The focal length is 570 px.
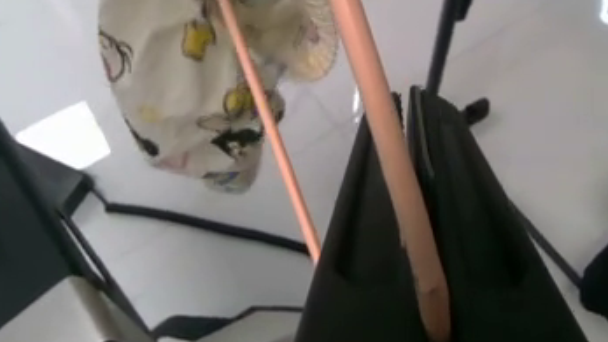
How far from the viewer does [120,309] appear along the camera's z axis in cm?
39.2

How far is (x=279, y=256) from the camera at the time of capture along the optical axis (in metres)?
1.147

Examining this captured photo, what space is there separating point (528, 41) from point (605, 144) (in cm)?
30.9

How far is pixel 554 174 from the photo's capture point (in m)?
1.202

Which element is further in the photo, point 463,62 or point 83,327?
point 463,62

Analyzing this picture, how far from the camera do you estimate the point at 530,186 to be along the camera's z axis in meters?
1.203

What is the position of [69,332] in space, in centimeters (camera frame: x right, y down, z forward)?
(-14.0, 9.6, 36.5)

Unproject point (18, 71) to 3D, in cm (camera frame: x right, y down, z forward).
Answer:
(-64.5, -22.9, 133.7)

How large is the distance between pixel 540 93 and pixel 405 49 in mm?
337

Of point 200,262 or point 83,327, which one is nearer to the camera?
point 83,327

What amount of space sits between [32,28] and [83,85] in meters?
0.213

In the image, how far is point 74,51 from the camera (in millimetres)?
1333

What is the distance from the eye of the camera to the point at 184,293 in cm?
115.6

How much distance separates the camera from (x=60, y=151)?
1264 millimetres

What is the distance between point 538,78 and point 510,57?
84mm

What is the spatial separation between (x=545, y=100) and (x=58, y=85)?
1106 millimetres

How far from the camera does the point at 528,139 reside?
1.240 m

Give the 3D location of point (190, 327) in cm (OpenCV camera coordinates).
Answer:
(-17.1, 23.7, 91.1)

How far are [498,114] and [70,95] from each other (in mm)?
963

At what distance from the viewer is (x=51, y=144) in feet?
4.174

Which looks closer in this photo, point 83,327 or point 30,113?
point 83,327
